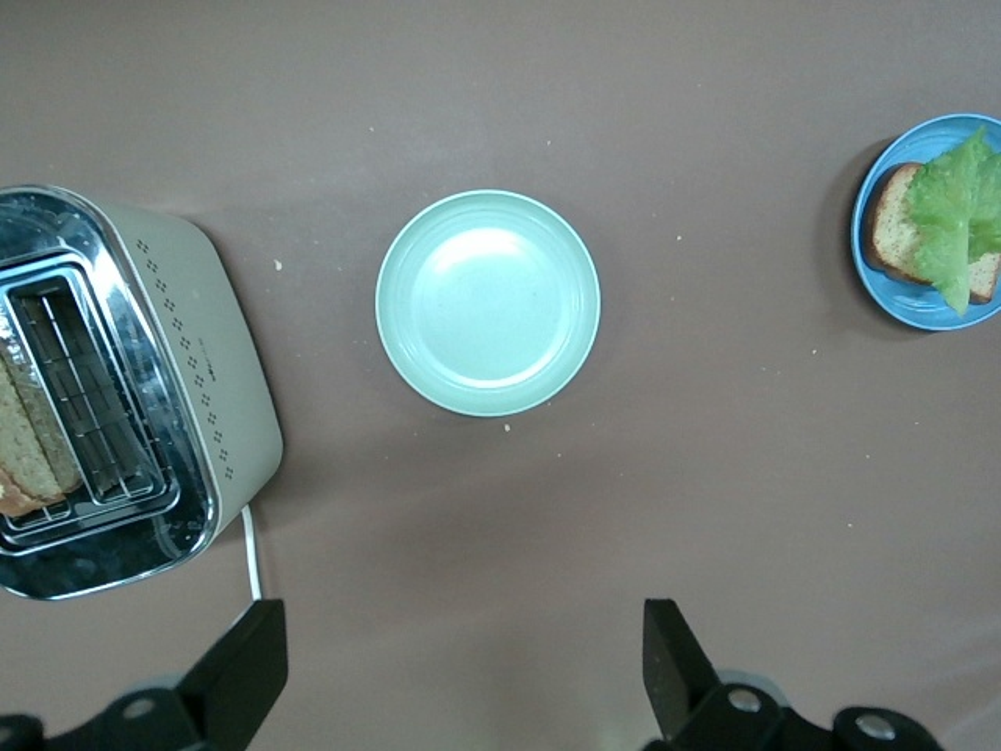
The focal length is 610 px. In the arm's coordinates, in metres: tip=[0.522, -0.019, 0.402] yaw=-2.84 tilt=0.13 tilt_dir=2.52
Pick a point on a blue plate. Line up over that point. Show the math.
Blue plate: at (488, 298)
Going straight down, the gripper lands at: (460, 369)
Offset right in the image: about 0.027 m
Offset up in the image: about 0.064 m
Image right, in the arm's axes = (cos(yaw), sin(yaw)) = (cos(-2.84), sin(-2.84)) = (-0.955, -0.297)
Image up, in the arm's axes = (-sin(yaw), cos(yaw)) = (0.297, -0.955)
Move = offset right * image right + offset up * image up = 0.027 * (-0.955, -0.297) + 0.064 * (0.297, -0.955) = (-0.007, -0.069) m
New position = tip + move = (0.522, -0.019) + (-0.007, -0.069) = (0.515, -0.088) m
Length of the move = sqrt((-0.007)^2 + (-0.069)^2) = 0.069 m
Lined up before the move (within 0.02 m)? 0.069 >= 0.02, so no
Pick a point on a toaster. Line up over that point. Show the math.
Toaster: at (122, 327)
Going straight down, the gripper lands at: (460, 369)
Offset right in the image: about -0.200 m
Offset up in the image: about 0.062 m
Image right, in the arm's axes = (cos(yaw), sin(yaw)) = (cos(-2.84), sin(-2.84)) = (-0.955, -0.297)
Image up, in the arm's axes = (-sin(yaw), cos(yaw)) = (0.297, -0.955)
Move = offset right * image right + offset up * image up = -0.200 * (-0.955, -0.297) + 0.062 * (0.297, -0.955) = (0.209, 0.000) m
New position = tip + move = (0.522, -0.019) + (0.209, 0.000) = (0.731, -0.019) m
Length of the move = sqrt(0.209^2 + 0.000^2) = 0.209 m
Lined up before the move (within 0.02 m)? 0.209 >= 0.02, so no
